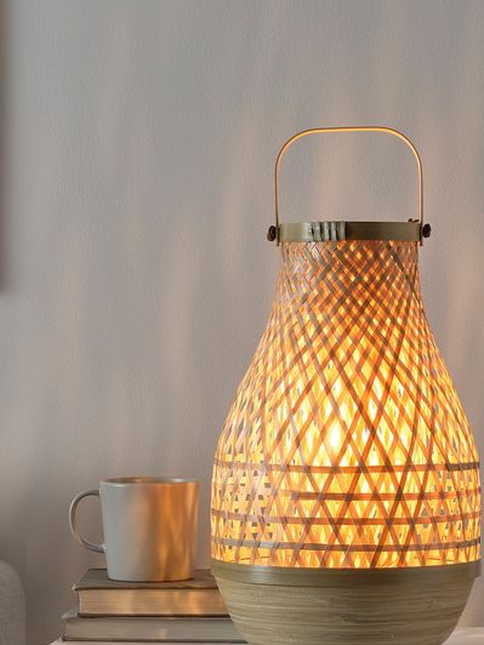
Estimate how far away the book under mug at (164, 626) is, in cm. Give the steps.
Endpoints: (61, 630), (241, 636)
Physical span: about 15.5 cm
Apparent span = sqrt((241 - 61)^2 + (636 - 630)^2) = 180 px
Focal length: about 2600 px
Depth = focal length * physical span / apparent span = 2600 * 15.5 / 180 = 223.9 cm
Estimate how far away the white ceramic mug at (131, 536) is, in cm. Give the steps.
Endpoints: (69, 527), (197, 527)
Physical span: about 11.3 cm
Apparent span = 197 - 69 = 128 px
Depth = focal length * physical span / apparent span = 2600 * 11.3 / 128 = 229.5 cm
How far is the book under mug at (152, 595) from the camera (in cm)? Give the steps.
Endpoints: (75, 592), (219, 592)
Physical span: about 12.4 cm
Apparent span = 219 - 75 = 144 px
Depth = focal length * physical span / apparent span = 2600 * 12.4 / 144 = 223.9 cm
